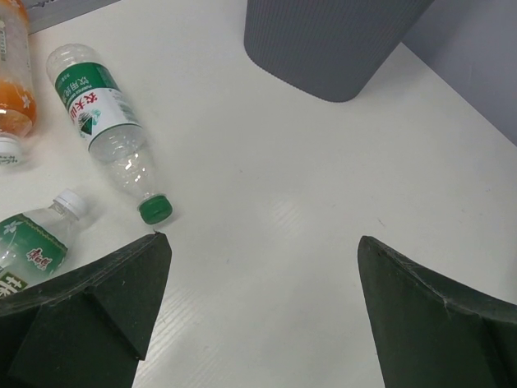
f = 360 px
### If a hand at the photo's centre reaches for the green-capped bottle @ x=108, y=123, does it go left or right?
left

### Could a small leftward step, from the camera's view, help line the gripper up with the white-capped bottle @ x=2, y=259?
yes

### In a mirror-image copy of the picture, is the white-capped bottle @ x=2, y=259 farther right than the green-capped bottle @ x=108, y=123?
yes

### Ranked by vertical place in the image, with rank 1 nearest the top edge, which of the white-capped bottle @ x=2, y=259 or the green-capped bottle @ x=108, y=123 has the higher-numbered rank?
the white-capped bottle

